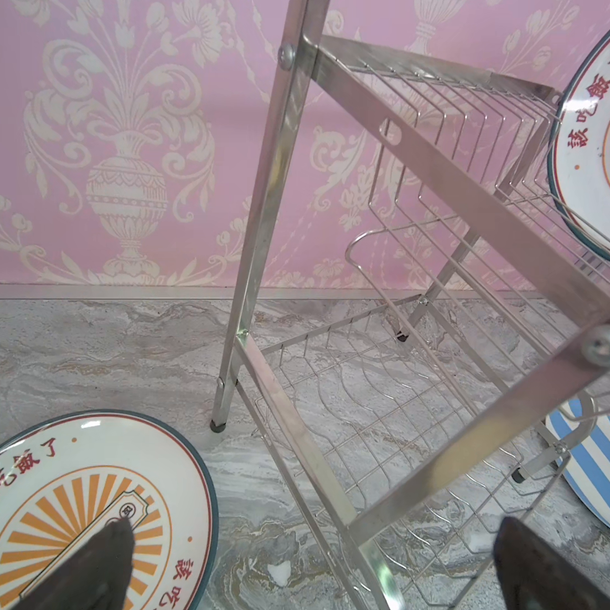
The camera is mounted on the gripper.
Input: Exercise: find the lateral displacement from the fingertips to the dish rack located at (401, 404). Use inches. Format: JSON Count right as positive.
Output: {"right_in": 4.6}
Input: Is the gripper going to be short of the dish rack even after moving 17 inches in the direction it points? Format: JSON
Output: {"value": false}
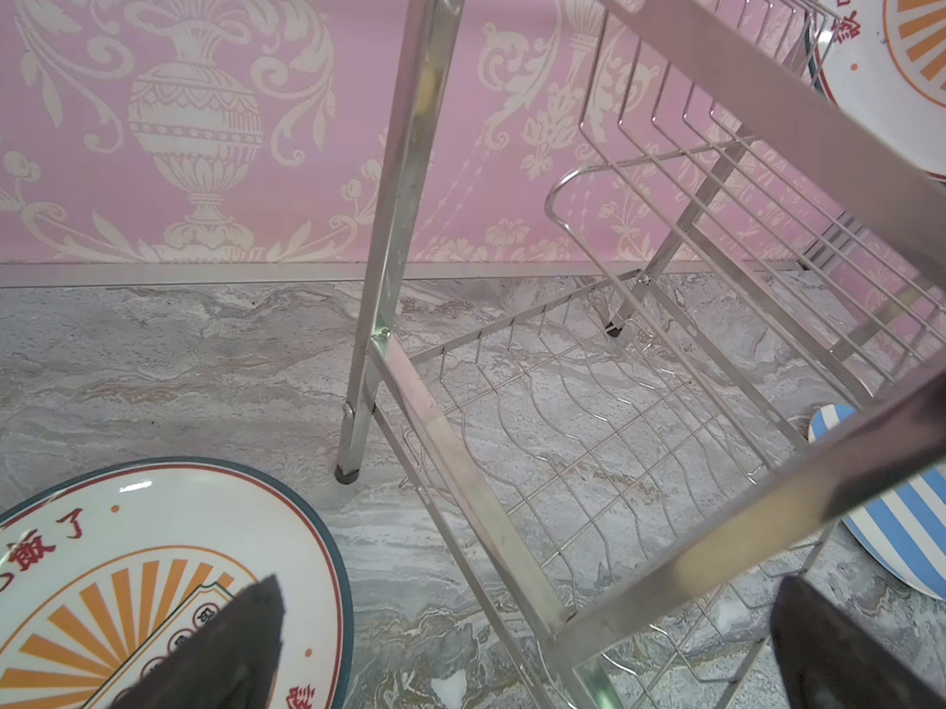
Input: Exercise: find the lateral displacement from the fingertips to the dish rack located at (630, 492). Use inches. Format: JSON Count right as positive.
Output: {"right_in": 3.5}
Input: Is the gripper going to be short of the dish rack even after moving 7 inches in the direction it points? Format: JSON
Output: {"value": true}
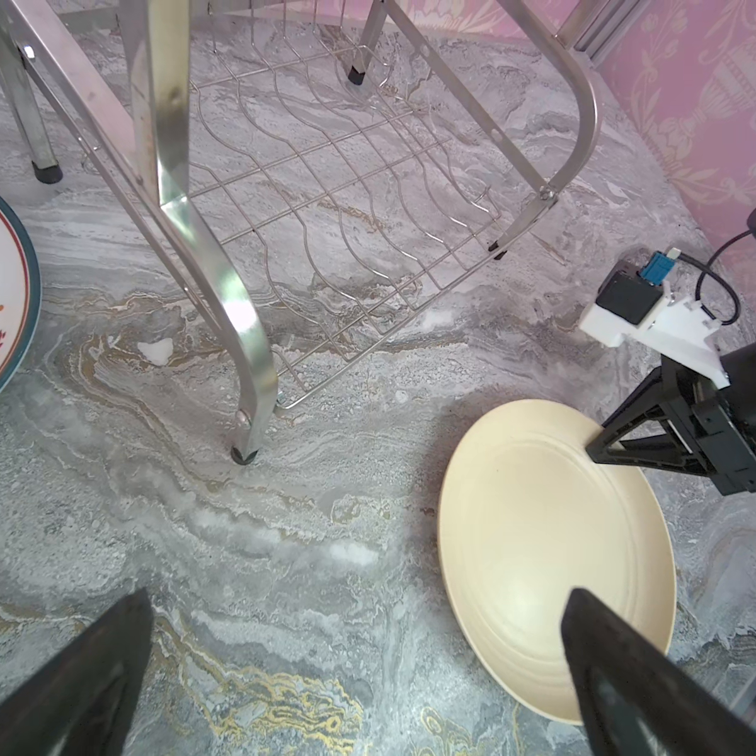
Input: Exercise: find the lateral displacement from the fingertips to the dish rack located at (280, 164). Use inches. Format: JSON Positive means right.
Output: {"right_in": -2.7}
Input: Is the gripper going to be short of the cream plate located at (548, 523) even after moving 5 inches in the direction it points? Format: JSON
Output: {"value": true}
